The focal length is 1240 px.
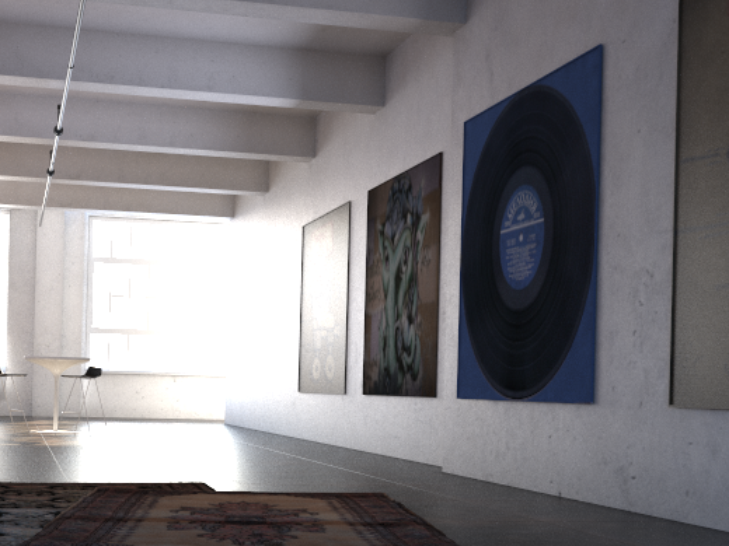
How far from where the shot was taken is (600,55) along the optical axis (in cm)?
748

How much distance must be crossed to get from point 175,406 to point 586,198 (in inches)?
658

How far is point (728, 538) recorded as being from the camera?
5582 millimetres

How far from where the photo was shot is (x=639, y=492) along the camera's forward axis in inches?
264

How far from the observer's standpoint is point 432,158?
1106cm

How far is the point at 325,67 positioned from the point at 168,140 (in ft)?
10.4

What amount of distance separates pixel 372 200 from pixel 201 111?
3242 millimetres

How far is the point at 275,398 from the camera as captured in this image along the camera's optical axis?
17.0m

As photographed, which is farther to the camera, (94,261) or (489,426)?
(94,261)

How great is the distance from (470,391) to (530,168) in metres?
1.80

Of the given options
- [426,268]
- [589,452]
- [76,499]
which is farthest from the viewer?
[426,268]

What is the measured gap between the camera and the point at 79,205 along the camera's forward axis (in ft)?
66.3

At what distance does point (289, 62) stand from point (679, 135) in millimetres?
6437

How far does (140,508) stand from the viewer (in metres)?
5.88

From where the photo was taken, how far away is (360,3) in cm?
957

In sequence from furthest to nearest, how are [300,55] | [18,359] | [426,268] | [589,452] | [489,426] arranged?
[18,359] > [300,55] > [426,268] > [489,426] > [589,452]

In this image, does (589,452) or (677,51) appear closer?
(677,51)

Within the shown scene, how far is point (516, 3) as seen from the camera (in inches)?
347

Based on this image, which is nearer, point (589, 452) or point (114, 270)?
point (589, 452)

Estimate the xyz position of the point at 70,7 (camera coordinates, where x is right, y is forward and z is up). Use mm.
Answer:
(-2619, 11210, 2352)

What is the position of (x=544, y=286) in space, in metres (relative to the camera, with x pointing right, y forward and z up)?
(1.15, 8.04, -0.09)

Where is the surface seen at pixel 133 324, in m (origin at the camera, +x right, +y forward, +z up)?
(-4.35, 23.28, -0.96)

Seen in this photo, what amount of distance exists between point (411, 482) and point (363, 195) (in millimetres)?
5221
